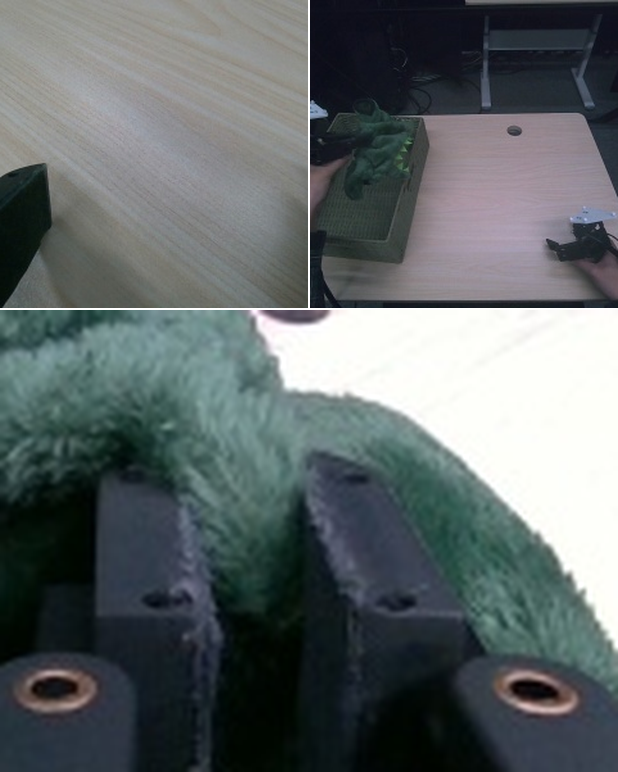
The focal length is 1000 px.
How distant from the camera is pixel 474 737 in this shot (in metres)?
0.07

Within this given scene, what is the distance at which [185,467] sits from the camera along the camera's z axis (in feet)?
0.31

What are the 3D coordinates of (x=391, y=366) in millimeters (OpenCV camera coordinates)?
(45, -99, 571)

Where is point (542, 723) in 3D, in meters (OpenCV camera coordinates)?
(0.016, 0.012, 0.073)

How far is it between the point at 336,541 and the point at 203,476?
0.01 meters

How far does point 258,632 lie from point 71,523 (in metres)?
0.02

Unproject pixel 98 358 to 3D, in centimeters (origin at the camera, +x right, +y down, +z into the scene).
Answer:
(-2.0, -1.8, 9.4)

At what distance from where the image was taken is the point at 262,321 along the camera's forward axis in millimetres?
579

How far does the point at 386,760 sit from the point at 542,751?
1.6 cm

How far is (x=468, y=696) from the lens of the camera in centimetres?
7.5

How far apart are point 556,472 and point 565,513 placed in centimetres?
3.0

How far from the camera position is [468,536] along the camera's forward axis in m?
0.12

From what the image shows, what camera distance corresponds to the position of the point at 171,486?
9.4cm

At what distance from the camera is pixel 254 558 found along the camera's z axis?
0.10 m

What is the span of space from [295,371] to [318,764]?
0.48m

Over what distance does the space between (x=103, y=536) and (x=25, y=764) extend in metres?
0.03

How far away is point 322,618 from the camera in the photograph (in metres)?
0.09

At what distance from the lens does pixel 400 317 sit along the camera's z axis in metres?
0.61
